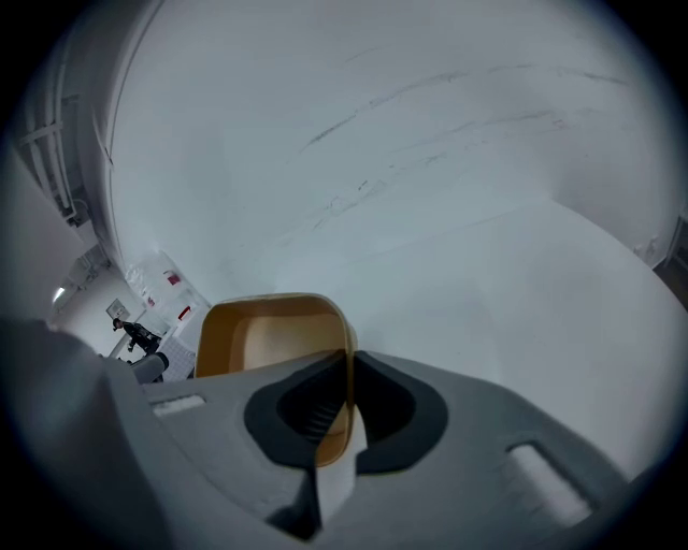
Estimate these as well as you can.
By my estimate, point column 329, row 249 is 455 mm from the camera.
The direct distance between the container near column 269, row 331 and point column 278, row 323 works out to 16 mm.
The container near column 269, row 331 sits 160 mm from the camera.
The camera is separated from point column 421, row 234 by 369 mm.
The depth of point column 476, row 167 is 251 mm.
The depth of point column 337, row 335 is 137 mm.
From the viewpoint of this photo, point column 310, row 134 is 288 mm away.
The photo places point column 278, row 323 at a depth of 158 mm.
